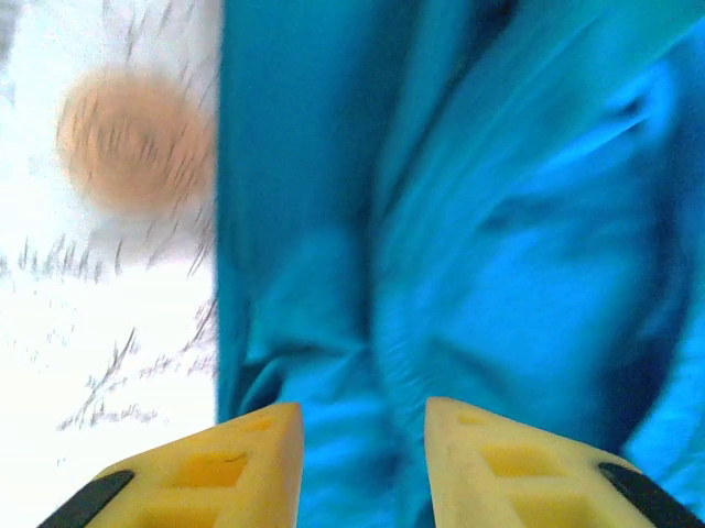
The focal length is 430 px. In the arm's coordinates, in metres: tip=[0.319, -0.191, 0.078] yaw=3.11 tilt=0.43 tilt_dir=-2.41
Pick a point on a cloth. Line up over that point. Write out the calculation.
Cloth: at (392, 110)
Spot straight below the gripper: (317, 350)
Error right in the picture ≈ 0.029 m
Error up in the picture ≈ 0.076 m
Picture right, in the arm's axes = (cos(yaw), sin(yaw)) = (cos(3.11), sin(3.11)) = (-1.000, 0.032)
Picture up, in the arm's axes = (-sin(yaw), cos(yaw)) = (-0.032, -1.000)
Move = error right × picture right + error up × picture up = 0.029 × (-1.000, 0.032) + 0.076 × (-0.032, -1.000) = (-0.031, -0.075) m
Target = tip + move = (0.319, -0.191) + (-0.031, -0.075) = (0.288, -0.266) m
Distance to move = √((-0.031)² + (-0.075)²) = 0.081 m
Lined up before moving (within 0.02 m)? 0.081 ≥ 0.02, so no
